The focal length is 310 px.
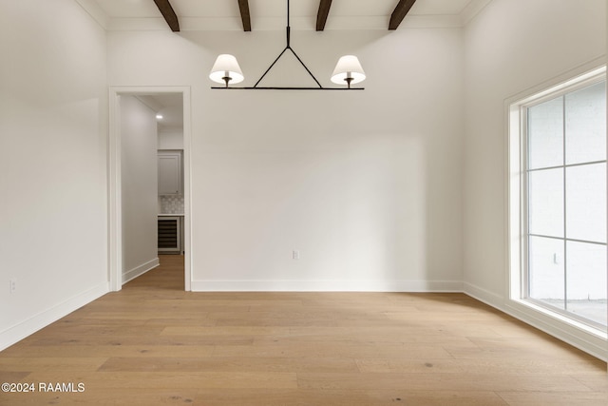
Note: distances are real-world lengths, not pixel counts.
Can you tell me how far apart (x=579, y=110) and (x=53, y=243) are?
15.8 ft

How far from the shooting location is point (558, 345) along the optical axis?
2477 mm

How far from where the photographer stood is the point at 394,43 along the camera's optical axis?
13.2ft

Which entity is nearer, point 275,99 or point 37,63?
point 37,63

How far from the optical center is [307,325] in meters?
2.87

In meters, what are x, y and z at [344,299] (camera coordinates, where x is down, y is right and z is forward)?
(1.13, 0.47, 3.65)

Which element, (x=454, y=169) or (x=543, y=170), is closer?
(x=543, y=170)

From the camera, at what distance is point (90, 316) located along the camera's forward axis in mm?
3131

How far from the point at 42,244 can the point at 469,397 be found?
3.60 meters

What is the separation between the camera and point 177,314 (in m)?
3.19

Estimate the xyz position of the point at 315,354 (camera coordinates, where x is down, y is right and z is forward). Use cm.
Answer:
(112, 9, 232)

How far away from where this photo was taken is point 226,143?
3998 millimetres

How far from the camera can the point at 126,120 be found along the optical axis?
4.67 m

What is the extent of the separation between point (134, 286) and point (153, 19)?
136 inches

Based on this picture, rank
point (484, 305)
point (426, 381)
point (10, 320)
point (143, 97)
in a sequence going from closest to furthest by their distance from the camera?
point (426, 381), point (10, 320), point (484, 305), point (143, 97)

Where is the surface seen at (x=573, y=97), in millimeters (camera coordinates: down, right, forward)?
(-877, 2241, 2607)

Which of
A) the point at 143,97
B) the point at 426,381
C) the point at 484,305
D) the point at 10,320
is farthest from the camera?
the point at 143,97

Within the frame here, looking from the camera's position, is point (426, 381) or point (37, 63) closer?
point (426, 381)

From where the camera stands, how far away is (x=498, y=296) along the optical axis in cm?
336

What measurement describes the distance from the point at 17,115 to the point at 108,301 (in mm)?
2105

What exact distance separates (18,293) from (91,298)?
1070 mm

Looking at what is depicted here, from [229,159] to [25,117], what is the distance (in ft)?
6.42

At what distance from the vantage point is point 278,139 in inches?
158
